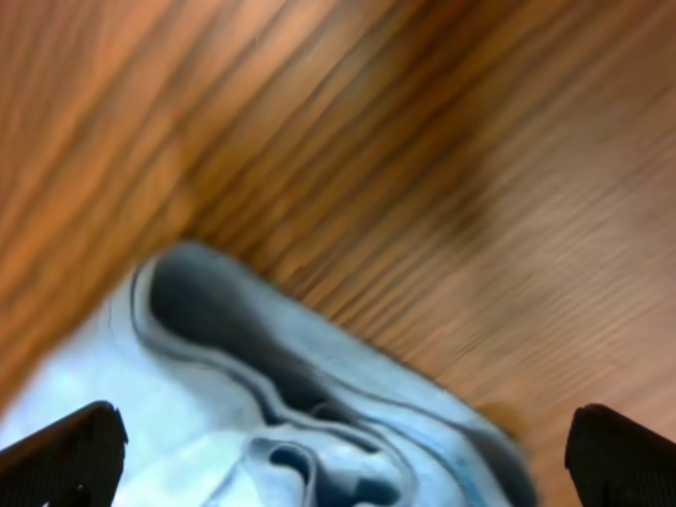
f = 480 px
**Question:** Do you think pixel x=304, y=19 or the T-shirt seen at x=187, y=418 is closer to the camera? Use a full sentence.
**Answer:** Checking pixel x=304, y=19 against the T-shirt seen at x=187, y=418, the one with less depth is pixel x=304, y=19.

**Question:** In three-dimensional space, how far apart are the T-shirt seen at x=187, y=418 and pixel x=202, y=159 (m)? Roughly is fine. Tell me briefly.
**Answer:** Straight-line distance, the T-shirt seen at x=187, y=418 to pixel x=202, y=159: 0.09 meters.

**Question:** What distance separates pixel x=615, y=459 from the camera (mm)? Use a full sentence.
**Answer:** From where the picture was taken, pixel x=615, y=459 is about 79 millimeters away.

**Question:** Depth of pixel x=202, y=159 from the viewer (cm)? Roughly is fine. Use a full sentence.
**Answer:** Pixel x=202, y=159 has a depth from the camera of 12 centimeters.

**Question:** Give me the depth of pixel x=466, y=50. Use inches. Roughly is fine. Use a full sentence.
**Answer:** Pixel x=466, y=50 has a depth from the camera of 4 inches.

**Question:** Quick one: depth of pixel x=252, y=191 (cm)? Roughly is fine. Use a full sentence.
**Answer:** In this image, the depth of pixel x=252, y=191 is roughly 12 centimeters.

